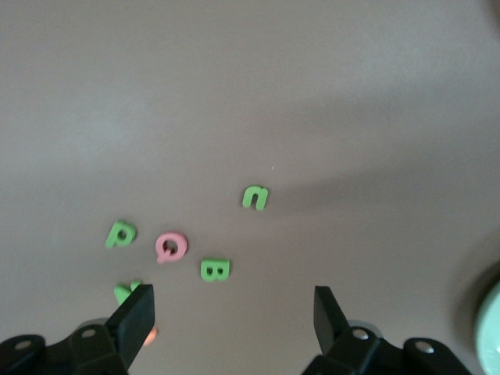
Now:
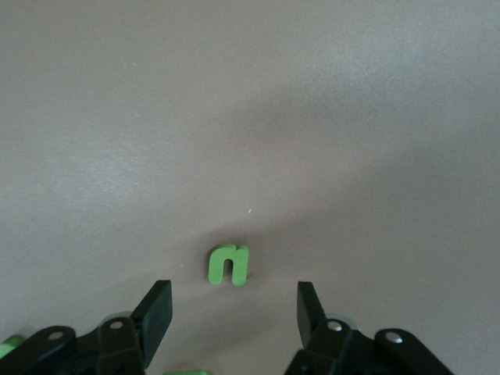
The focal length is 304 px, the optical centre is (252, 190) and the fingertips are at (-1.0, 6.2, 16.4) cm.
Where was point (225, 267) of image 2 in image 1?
[253, 198]
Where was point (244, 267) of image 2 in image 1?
[264, 200]
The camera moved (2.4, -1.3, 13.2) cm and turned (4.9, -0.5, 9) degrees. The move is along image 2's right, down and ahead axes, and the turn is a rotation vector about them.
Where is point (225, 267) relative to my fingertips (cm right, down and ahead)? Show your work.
Match in image 1: (253, 198)
Lens distortion: small
Corrected for the turn = (253, 198) rotated by (-4.9, 0.5, -9) degrees = (259, 224)
Disparity in y = 224 - 267 = -43 px
Pixels from centre = 224 - 190 = 34 px
Depth = (focal length * move down - pixels from centre * move ahead) / disparity = (304 * (-1.3) - 34 * 13.2) / (-43) = (-395.2 - 448.8) / (-43) = -844 / (-43) = 19.6 cm
Right of the camera = (x - centre x) * depth / focal length = (225 - 252) * 19.6 / 304 = -1.7 cm
Down from the camera = (y - centre y) * depth / focal length = (267 - 190) * 19.6 / 304 = 5.0 cm
From the fingertips = (right, down, depth) - fingertips = (-1.7, 5.0, 19.6) - (-1.0, 6.2, 16.4) = (-0.7, -1.2, 3.2) cm
Is that point where the fingertips would close? no
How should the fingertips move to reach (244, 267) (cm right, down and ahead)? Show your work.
Match in image 1: (264, 200)
Lens distortion: small
Corrected for the turn = (264, 200) rotated by (-4.9, 0.5, -9) degrees = (270, 224)
Disparity in y = 224 - 267 = -43 px
Pixels from centre = 224 - 190 = 34 px
Depth = (focal length * move down - pixels from centre * move ahead) / disparity = (304 * (-1.3) - 34 * 13.2) / (-43) = (-395.2 - 448.8) / (-43) = -844 / (-43) = 19.6 cm
Right of the camera = (x - centre x) * depth / focal length = (244 - 252) * 19.6 / 304 = -0.5 cm
Down from the camera = (y - centre y) * depth / focal length = (267 - 190) * 19.6 / 304 = 5.0 cm
From the fingertips = (right, down, depth) - fingertips = (-0.5, 5.0, 19.6) - (-1.0, 6.2, 16.4) = (0.5, -1.2, 3.2) cm
Is that point where the fingertips would close? no
